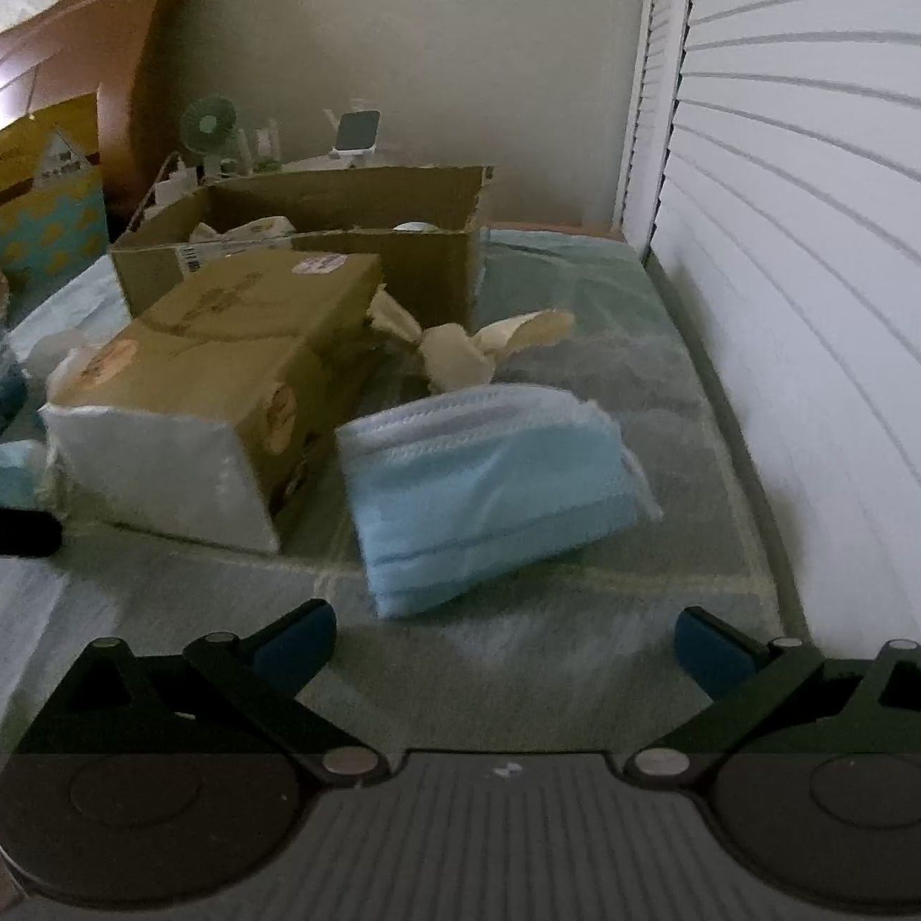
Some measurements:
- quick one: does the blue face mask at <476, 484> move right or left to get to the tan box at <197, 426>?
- left
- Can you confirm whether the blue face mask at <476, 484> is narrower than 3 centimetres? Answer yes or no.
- no
